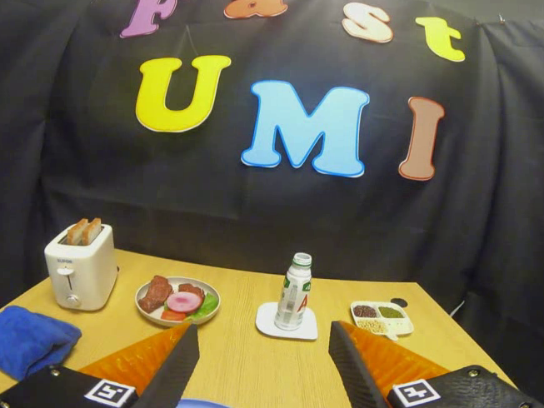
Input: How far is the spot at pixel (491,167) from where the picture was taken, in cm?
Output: approx. 58.0 centimetres
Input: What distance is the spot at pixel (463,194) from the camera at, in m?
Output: approx. 0.594 metres
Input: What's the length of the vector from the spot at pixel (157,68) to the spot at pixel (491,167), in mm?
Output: approx. 941 millimetres
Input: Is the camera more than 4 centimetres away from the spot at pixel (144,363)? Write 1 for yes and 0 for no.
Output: 1
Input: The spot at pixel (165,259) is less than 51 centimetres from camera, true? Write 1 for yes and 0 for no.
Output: 0
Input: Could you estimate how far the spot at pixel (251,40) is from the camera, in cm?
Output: approx. 54.8 centimetres
